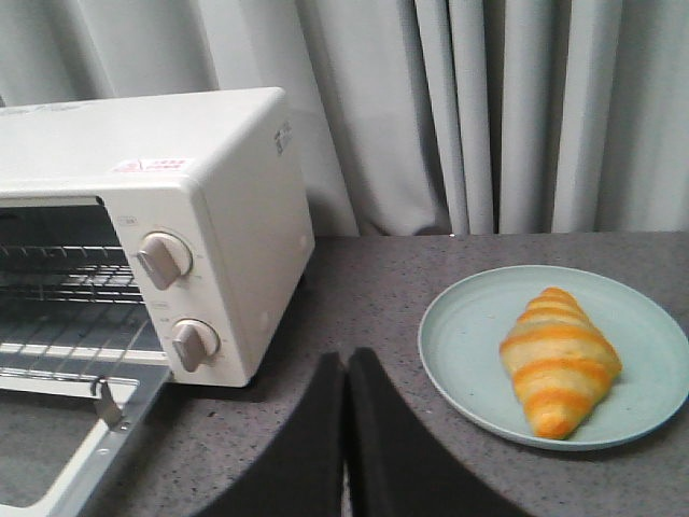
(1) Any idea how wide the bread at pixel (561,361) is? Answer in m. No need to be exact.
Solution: 0.08 m
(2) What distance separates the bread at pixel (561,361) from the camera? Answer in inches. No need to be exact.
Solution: 15 in
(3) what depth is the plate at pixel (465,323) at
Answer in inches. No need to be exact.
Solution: 19 in
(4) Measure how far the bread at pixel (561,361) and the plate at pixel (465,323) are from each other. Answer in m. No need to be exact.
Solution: 0.11 m
